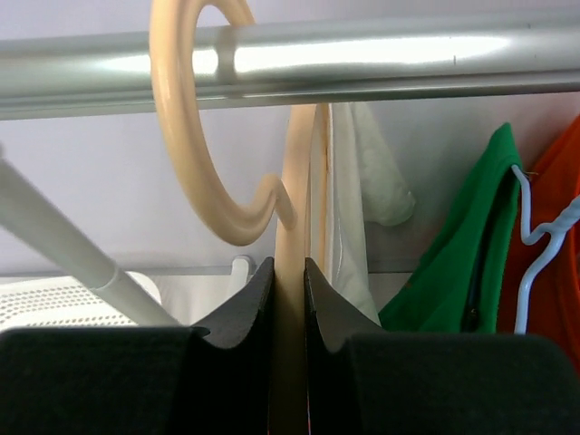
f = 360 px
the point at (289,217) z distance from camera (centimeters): 12.9
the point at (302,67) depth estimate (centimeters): 9.6
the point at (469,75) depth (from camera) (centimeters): 9.2
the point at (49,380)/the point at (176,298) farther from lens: point at (176,298)
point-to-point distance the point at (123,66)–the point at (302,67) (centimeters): 4.8
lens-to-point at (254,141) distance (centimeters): 38.9
